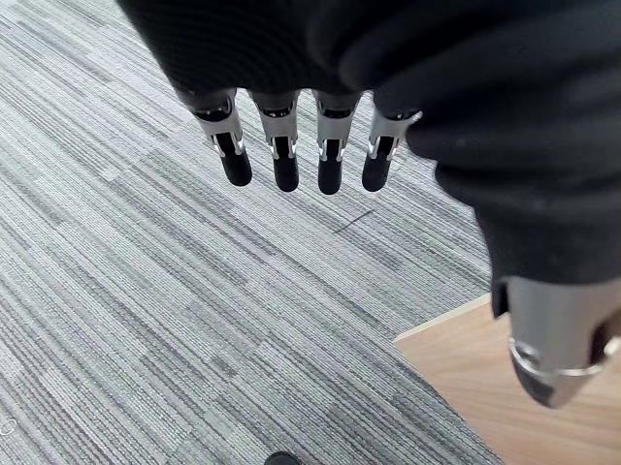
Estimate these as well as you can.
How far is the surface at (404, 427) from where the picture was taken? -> 18.4 in
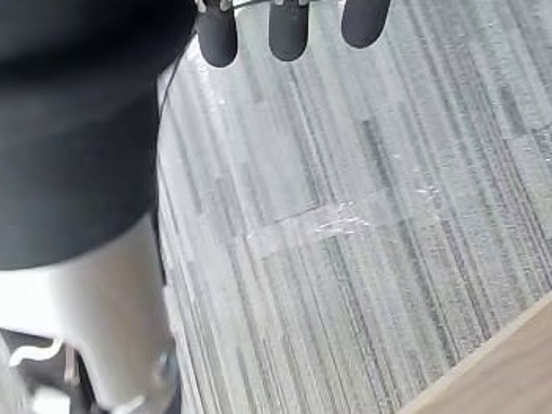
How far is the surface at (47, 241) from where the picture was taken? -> 2.2 in
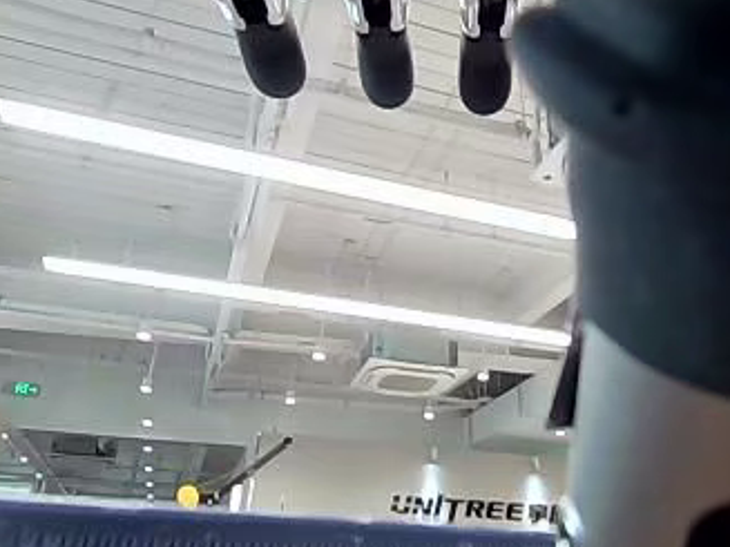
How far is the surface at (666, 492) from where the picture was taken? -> 2.6 in
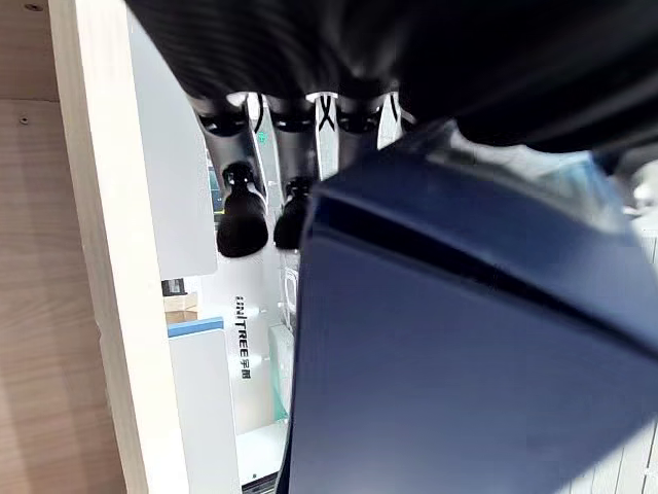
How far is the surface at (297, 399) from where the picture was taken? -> 2.7 in
